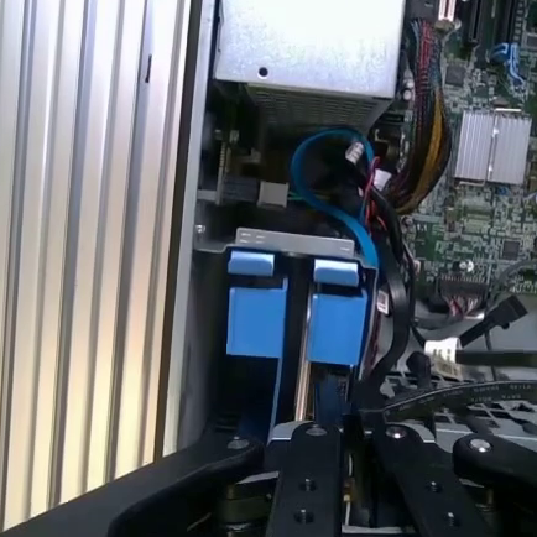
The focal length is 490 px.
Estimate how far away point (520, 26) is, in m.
0.303
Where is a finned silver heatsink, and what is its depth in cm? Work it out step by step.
Pixel: (494, 136)
Opposite edges: (488, 181), (497, 112)
Size in the image = √((497 − 488)² + (181 − 112)²) = 70 px
True size ≈ 4.3 cm
Depth = focal length × true size / size in the image = 490 × 4.3 / 70 = 30.1 cm
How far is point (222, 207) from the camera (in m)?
0.203
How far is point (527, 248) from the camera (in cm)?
31.8
